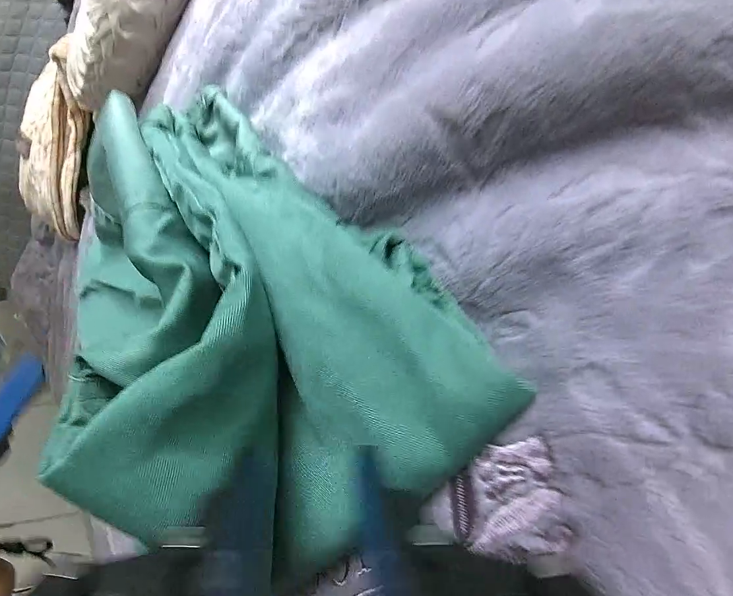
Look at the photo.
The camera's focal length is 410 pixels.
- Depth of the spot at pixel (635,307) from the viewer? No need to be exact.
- 8 centimetres
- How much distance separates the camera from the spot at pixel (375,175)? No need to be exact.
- 14 centimetres
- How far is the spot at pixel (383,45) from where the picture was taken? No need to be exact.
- 14 centimetres
